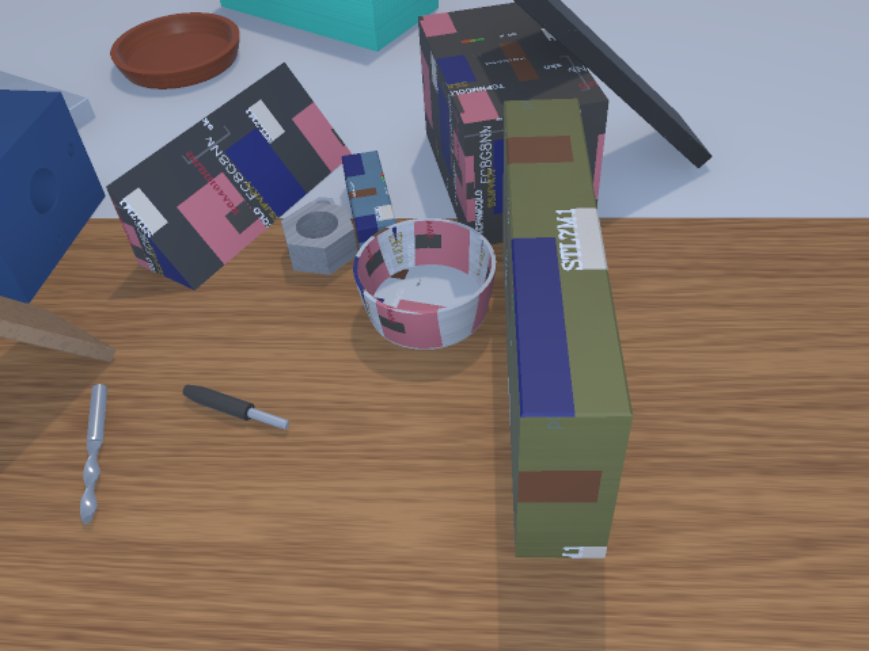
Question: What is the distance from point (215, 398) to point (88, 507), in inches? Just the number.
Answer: 2.4

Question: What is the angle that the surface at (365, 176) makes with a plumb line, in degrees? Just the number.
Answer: 90

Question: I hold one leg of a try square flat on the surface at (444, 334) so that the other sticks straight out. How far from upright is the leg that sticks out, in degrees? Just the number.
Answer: 80

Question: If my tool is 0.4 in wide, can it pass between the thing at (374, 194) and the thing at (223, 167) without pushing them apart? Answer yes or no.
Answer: yes

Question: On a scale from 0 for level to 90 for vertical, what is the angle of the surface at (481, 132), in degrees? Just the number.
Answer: 90

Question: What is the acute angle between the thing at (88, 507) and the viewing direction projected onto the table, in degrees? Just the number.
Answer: 9

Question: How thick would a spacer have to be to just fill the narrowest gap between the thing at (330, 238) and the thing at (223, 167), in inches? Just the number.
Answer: 0.7

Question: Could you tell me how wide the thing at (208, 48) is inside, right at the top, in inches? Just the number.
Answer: 3.0

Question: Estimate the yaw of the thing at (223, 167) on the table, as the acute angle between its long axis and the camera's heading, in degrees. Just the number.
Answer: 36

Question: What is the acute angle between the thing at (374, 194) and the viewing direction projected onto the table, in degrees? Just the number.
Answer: 8

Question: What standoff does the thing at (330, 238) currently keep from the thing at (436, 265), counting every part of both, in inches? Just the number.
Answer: 0.8

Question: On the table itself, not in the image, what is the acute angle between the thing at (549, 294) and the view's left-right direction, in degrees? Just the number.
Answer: 88

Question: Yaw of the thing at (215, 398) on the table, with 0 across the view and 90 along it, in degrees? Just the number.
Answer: 24

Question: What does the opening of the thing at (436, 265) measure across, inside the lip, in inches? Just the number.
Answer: 2.3

